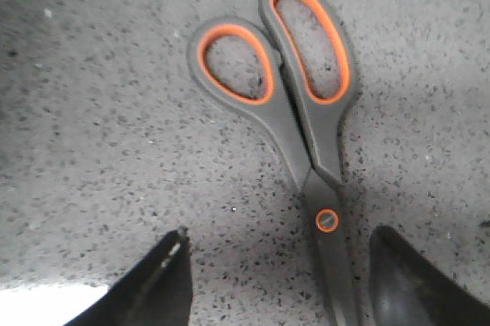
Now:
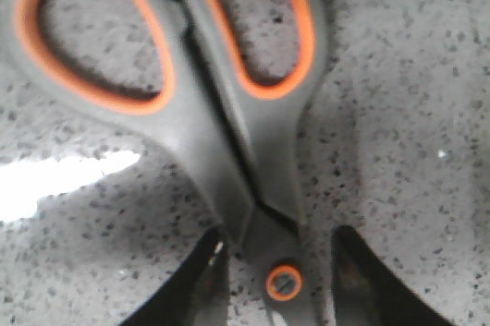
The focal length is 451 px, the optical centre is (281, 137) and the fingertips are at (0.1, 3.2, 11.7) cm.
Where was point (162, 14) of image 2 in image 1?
[269, 53]
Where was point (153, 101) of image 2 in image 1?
[258, 99]
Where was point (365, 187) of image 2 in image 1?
[379, 172]
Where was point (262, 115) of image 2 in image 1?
[318, 114]
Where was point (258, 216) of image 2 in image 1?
[313, 175]
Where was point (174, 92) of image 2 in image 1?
[271, 95]
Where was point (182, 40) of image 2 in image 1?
[278, 69]
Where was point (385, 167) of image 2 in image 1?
[391, 161]
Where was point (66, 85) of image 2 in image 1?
[215, 87]
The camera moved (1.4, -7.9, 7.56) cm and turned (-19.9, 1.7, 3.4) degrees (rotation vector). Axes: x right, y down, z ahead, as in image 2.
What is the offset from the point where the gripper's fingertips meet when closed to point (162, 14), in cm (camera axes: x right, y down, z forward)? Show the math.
Match in image 1: (269, 53)
Lens distortion: small
Without the rotation = (269, 53) rotated by (19.9, -1.7, -3.4) degrees = (242, -127)
Parallax in y = -127 - 14 = -141 px
Pixels from centre = -127 - 137 = -264 px
Depth = (focal length · move down - pixels from centre · move ahead) / parallax = (451 · (-7.9) - (-264) · 7.56) / (-141) = (-3562.9 - (-1995.84)) / (-141) = -1567.06 / (-141) = 11.1 cm
Right of the camera = (x - centre x) · depth / focal length = (162 - 281) · 11.1 / 451 = -2.9 cm
Down from the camera = (y - centre y) · depth / focal length = (14 - 137) · 11.1 / 451 = -3.0 cm
From the fingertips = (right, down, depth) - fingertips = (-2.9, -3.0, 11.1) - (0.1, 3.2, 11.7) = (-3.0, -6.2, -0.6) cm
Between the fingers? no
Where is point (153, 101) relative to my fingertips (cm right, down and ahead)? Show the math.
Match in image 1: (258, 99)
Lens distortion: small
Without the rotation = (258, 99) rotated by (19.9, -1.7, -3.4) degrees = (234, -69)
Parallax in y = -69 - 101 = -170 px
Pixels from centre = -69 - 137 = -206 px
Depth = (focal length · move down - pixels from centre · move ahead) / parallax = (451 · (-7.9) - (-206) · 7.56) / (-170) = (-3562.9 - (-1557.36)) / (-170) = -2005.54 / (-170) = 11.8 cm
Right of the camera = (x - centre x) · depth / focal length = (153 - 281) · 11.8 / 451 = -3.3 cm
Down from the camera = (y - centre y) · depth / focal length = (101 - 137) · 11.8 / 451 = -0.9 cm
From the fingertips = (right, down, depth) - fingertips = (-3.3, -0.9, 11.8) - (0.1, 3.2, 11.7) = (-3.4, -4.1, 0.1) cm
Between the fingers? no
